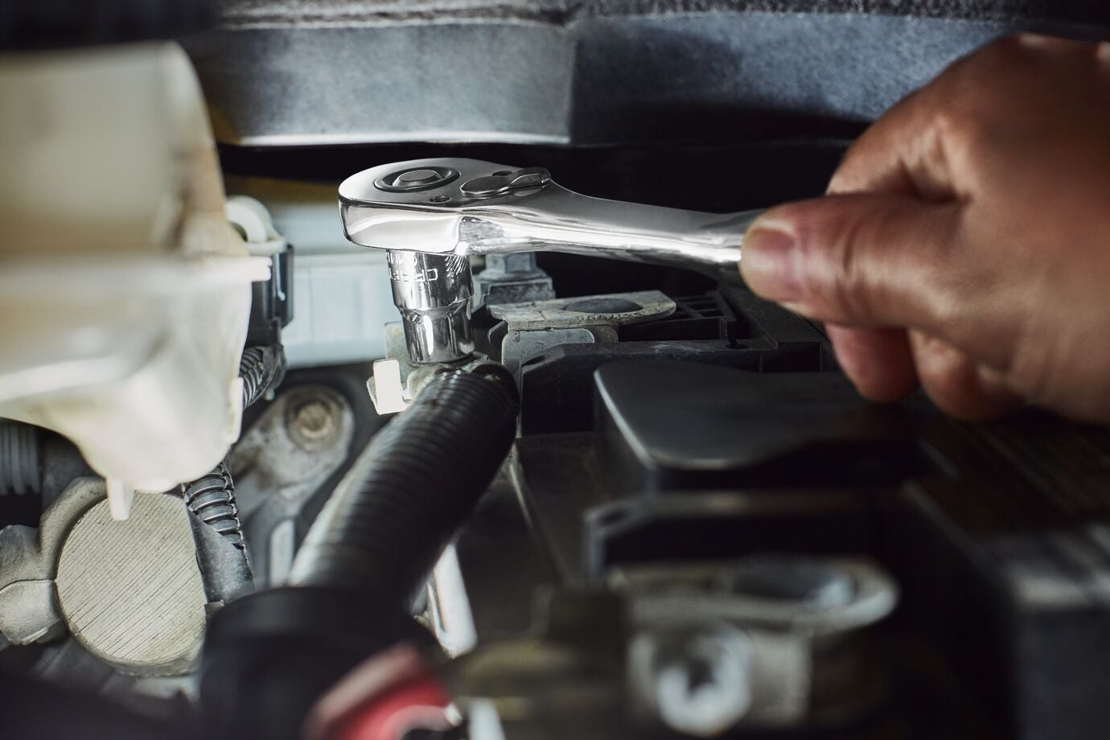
Q1. Estimate the camera's range to the hex bolt at (701,680). Give it in mm. Return JSON.
A1. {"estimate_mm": 412}

